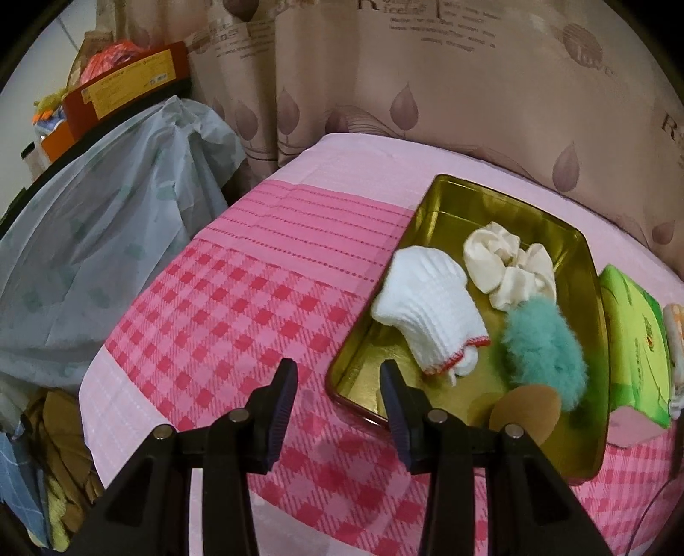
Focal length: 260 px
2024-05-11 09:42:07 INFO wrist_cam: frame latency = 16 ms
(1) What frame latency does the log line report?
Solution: The log line reports a frame latency of 16 ms.
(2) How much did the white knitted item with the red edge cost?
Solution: I can't tell its price from the photo.
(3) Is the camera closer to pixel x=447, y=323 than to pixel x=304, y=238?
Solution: Yes
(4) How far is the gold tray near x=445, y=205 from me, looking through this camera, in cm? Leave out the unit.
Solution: 25.4
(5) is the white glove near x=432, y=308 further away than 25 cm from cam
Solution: No
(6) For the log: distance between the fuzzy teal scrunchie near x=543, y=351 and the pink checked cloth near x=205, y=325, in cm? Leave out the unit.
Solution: 25.6
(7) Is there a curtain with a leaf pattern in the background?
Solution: Yes, a beige curtain with a leaf pattern hangs in the background.
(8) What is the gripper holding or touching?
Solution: Nothing, the jaws are empty.
